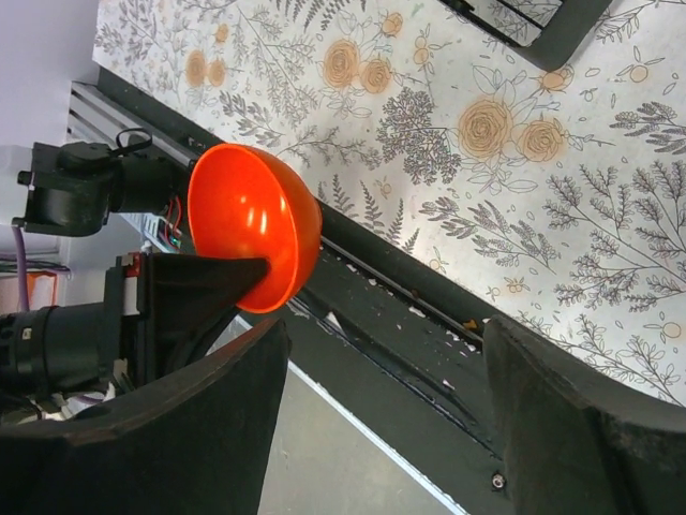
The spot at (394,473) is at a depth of 38.5 centimetres.
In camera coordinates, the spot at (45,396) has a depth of 28.7 centimetres.
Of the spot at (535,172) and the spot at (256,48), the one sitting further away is the spot at (256,48).
